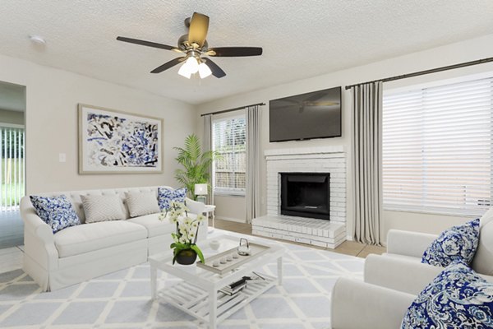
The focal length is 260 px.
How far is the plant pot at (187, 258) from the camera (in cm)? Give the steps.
Endpoints: (175, 256), (197, 256)
Physical span ≈ 16.7 cm
Span in pixels = 197 − 175 = 22 px
Depth = focal length × physical span ÷ span in pixels = 260 × 16.7 ÷ 22 = 197.4 cm
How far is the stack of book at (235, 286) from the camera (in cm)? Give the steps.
Endpoints: (223, 294), (251, 278)
Physical span ≈ 26.7 cm
Span in pixels = √((251 − 223)² + (294 − 278)²) = 32 px
Depth = focal length × physical span ÷ span in pixels = 260 × 26.7 ÷ 32 = 216.9 cm
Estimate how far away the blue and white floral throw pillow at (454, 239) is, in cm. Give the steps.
Endpoints: (424, 250), (476, 250)
Physical span ≈ 29.5 cm
Span in pixels = 476 − 424 = 52 px
Depth = focal length × physical span ÷ span in pixels = 260 × 29.5 ÷ 52 = 147.5 cm
